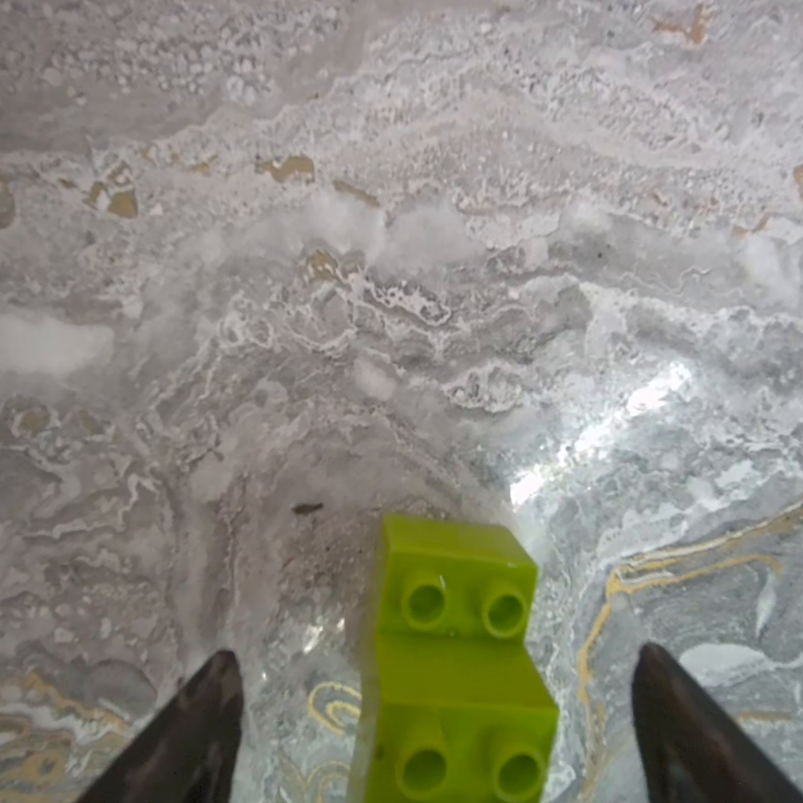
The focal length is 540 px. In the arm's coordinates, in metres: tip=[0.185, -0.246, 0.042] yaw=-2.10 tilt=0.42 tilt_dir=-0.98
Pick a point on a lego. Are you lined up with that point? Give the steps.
Lego: pixel (459, 710)
Where the gripper would land: (441, 672)
Gap right in the image: about 0.002 m
Gap up in the image: about -0.003 m
Image right, in the arm's axes = (cos(yaw), sin(yaw)) = (cos(-2.10), sin(-2.10)) = (-0.505, -0.863)
Image up, in the arm's axes = (-sin(yaw), cos(yaw)) = (0.863, -0.505)
Move = gap right * image right + gap up * image up = 0.002 * (-0.505, -0.863) + (-0.003) * (0.863, -0.505) = (-0.004, 0.000) m
Goal = tip + move = (0.185, -0.246) + (-0.004, 0.000) = (0.181, -0.246) m
Distance to move = sqrt((-0.004)^2 + 0.000^2) = 0.004 m
Lined up (within 0.02 m)? 0.004 < 0.02, so yes
